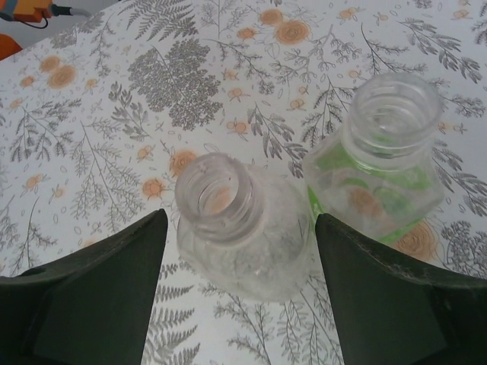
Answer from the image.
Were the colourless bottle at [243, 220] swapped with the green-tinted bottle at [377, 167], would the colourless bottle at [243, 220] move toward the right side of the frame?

yes

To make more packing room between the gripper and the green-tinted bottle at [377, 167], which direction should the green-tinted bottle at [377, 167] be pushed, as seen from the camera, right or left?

right

